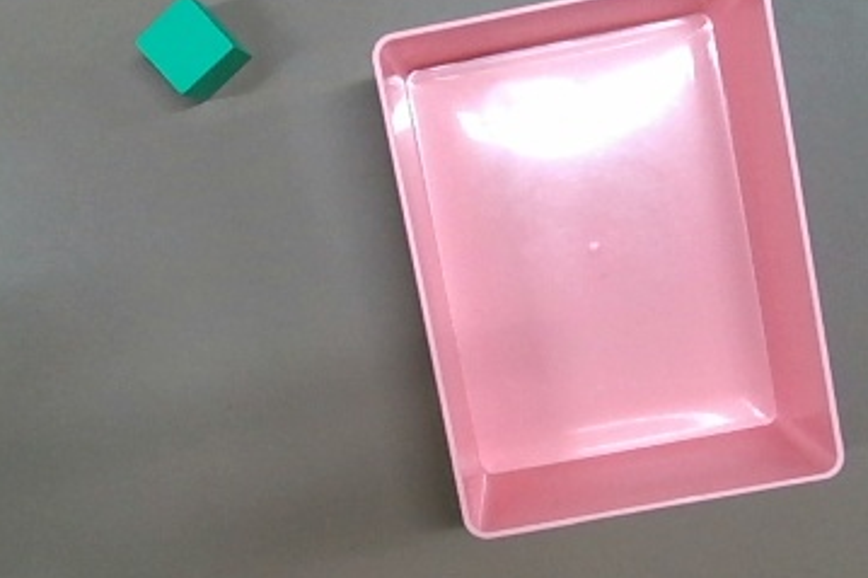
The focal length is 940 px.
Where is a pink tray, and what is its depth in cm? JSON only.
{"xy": [595, 165], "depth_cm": 66.3}
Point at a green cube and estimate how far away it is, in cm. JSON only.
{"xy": [187, 44], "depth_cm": 61.9}
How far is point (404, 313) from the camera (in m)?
0.682
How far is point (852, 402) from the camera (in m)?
0.674
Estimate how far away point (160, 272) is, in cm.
68.6
